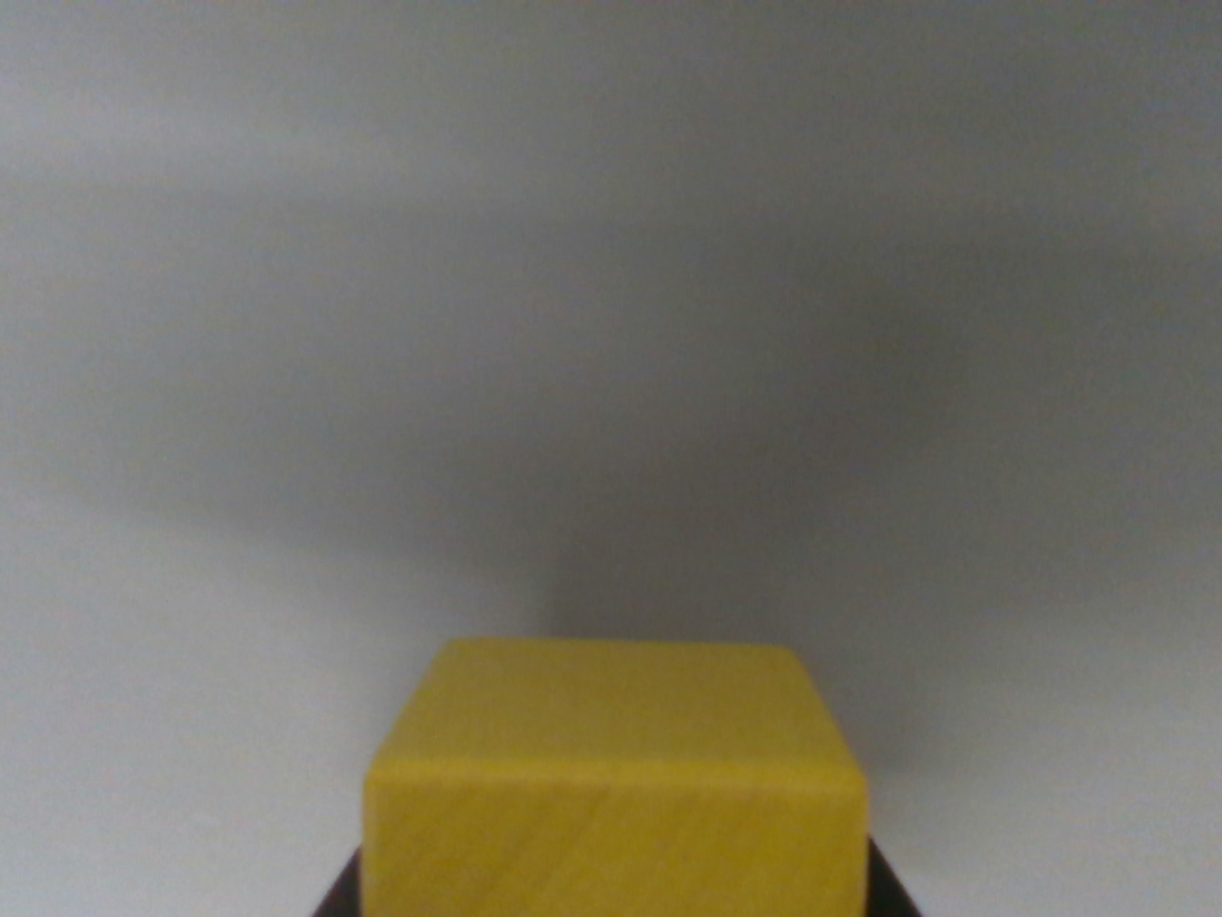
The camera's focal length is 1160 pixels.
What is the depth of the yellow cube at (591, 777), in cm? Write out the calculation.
Real span ≈ 4.2 cm
Edge pixels: (367, 777), (862, 777)
Span in pixels = 862 − 367 = 495 px
Depth = focal length × real span / span in pixels = 1160 × 4.2 / 495 = 9.8 cm
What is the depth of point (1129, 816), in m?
0.158
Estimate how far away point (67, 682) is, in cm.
15.6
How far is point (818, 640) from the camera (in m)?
0.156
